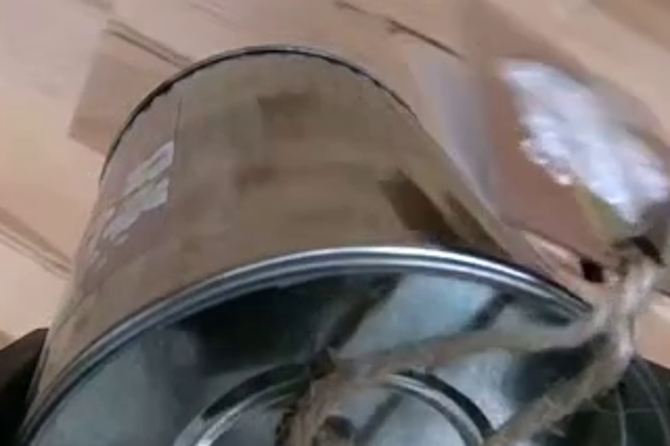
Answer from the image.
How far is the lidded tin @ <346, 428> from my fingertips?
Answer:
3.6 cm
